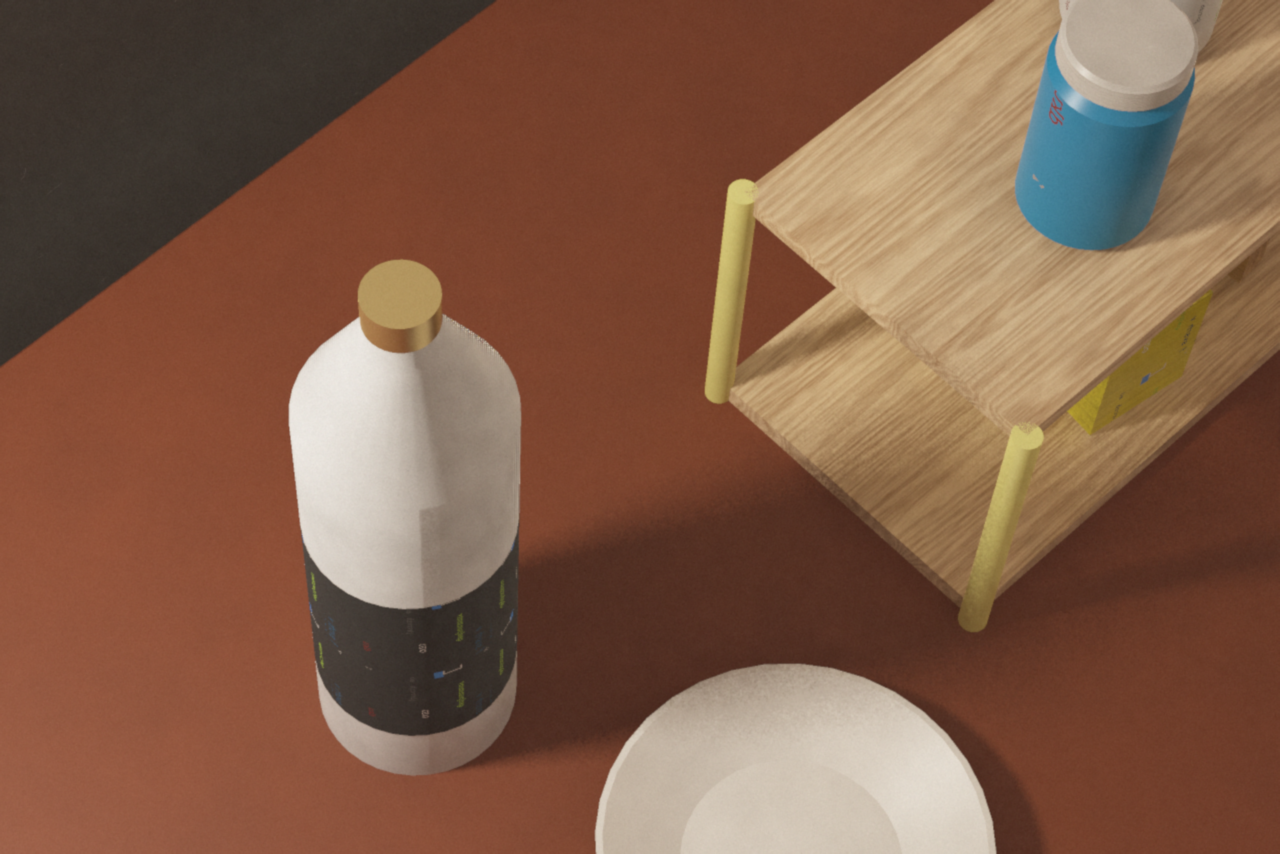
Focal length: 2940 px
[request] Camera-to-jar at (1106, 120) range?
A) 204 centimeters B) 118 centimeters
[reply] B
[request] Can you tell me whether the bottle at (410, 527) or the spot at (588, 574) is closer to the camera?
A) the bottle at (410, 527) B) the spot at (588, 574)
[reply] A
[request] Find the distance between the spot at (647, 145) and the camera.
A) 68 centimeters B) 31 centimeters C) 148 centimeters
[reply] C
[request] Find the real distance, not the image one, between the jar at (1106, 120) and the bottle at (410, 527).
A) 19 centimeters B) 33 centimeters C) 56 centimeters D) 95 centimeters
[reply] B
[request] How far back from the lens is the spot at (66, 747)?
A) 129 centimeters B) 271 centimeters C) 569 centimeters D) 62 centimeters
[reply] A
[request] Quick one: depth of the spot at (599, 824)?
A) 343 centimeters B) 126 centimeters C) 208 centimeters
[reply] B
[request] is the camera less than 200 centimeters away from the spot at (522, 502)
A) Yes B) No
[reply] A
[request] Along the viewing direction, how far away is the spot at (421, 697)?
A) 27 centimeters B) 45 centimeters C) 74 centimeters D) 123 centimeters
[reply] D
